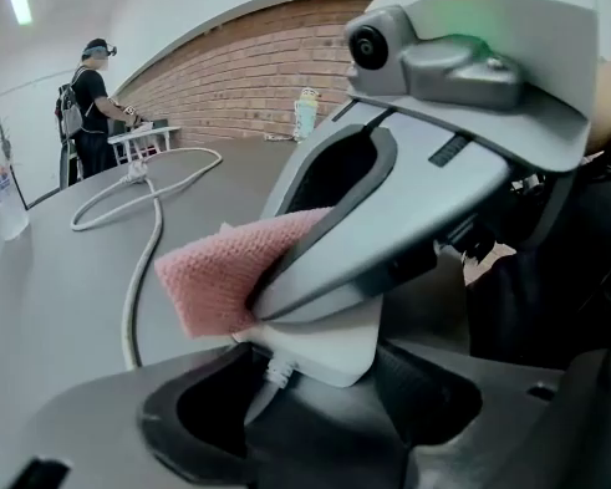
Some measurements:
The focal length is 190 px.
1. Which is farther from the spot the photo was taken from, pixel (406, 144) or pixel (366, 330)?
Pixel (366, 330) is further.
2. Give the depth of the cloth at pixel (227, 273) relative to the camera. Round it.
8 cm or so.
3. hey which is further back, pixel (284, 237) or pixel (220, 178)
Pixel (220, 178) is farther.
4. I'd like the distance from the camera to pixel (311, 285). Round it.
The depth is 7 cm.
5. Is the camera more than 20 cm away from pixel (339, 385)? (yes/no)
No.
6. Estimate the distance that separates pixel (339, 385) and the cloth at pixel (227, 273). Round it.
Roughly 9 cm.
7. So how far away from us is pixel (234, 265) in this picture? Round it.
About 8 cm from the camera.
